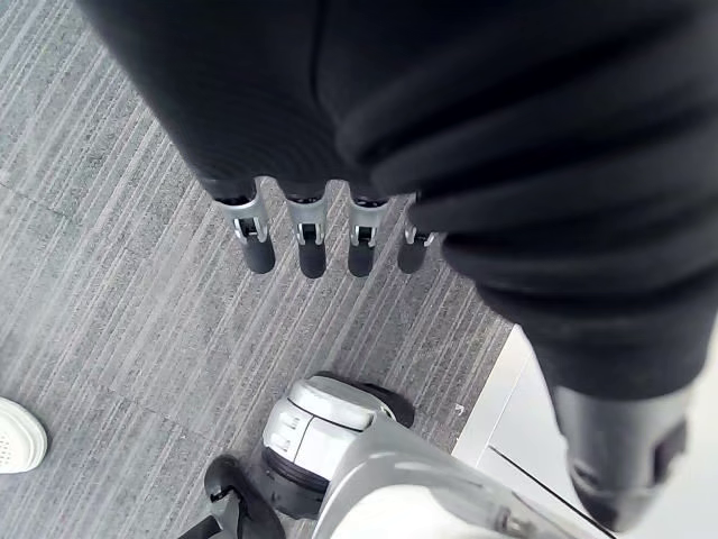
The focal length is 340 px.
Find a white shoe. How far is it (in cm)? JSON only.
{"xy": [17, 432], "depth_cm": 52.1}
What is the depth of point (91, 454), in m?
0.548
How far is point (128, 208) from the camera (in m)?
0.545
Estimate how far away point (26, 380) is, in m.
0.540
